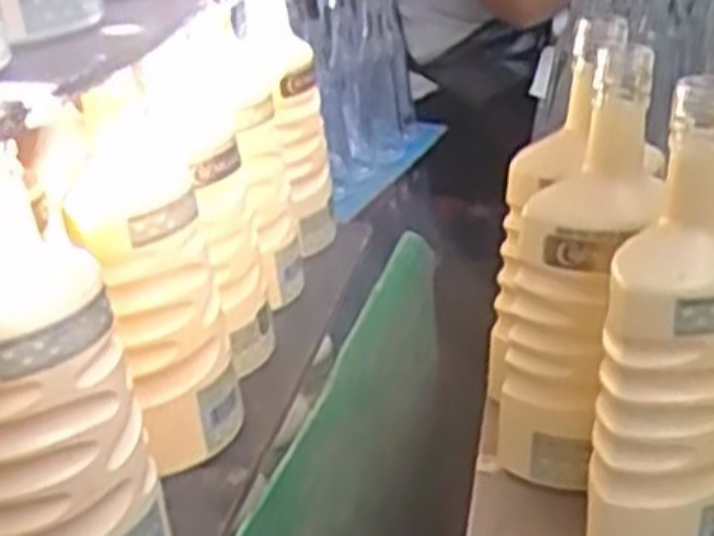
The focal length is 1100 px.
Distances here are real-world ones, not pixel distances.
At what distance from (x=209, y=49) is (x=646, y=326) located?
0.393 m

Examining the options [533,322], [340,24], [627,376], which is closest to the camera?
[627,376]

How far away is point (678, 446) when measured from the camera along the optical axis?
1.755 ft

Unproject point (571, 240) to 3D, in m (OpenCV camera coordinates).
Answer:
(0.112, -0.014, 0.576)

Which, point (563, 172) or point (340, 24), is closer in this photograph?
point (563, 172)

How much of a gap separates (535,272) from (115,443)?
24.0 centimetres

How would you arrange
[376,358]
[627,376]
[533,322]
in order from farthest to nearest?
[376,358] > [533,322] > [627,376]

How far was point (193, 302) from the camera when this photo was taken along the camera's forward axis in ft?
2.069

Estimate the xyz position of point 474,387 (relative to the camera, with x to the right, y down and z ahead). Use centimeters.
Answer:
(19.1, 19.3, 178.2)

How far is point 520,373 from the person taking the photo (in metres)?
0.630

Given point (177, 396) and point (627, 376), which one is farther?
point (177, 396)

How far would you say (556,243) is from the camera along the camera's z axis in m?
0.583

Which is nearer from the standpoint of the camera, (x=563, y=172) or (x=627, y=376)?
(x=627, y=376)

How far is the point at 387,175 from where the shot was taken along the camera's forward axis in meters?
1.357

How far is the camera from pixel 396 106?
134.7cm

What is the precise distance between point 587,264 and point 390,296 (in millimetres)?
303

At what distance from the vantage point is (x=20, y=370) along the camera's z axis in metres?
0.466

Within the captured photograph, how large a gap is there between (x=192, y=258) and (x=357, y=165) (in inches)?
28.84

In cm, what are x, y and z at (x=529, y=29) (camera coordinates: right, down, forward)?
(22.1, -30.6, 142.8)

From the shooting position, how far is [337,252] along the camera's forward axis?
942 millimetres

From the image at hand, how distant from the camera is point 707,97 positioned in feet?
1.626

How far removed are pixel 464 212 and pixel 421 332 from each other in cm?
82.1

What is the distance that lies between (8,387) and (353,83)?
89.0cm
